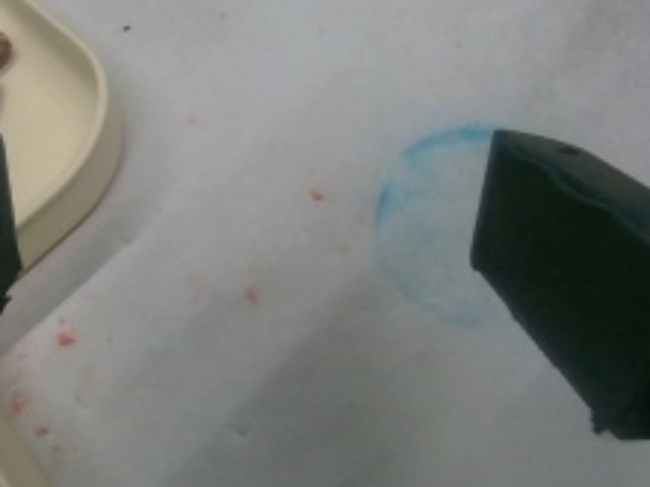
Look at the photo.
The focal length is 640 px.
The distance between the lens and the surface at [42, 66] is 7.2 inches.
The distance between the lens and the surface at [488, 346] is 5.5 inches.
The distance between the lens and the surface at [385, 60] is 6.7 inches.
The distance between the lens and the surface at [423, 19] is 6.9 inches.
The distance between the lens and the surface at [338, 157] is 6.3 inches.
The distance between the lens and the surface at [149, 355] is 5.6 inches.
